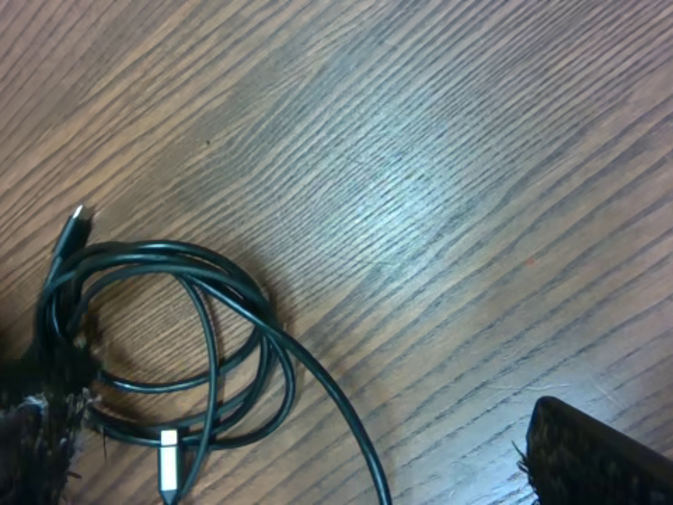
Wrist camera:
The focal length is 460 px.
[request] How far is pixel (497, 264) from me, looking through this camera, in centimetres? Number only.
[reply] 19.4
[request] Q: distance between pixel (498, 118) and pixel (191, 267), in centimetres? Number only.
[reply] 14.6
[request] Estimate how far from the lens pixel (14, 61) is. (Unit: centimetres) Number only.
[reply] 24.6
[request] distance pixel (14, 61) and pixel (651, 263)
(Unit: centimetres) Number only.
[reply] 33.2
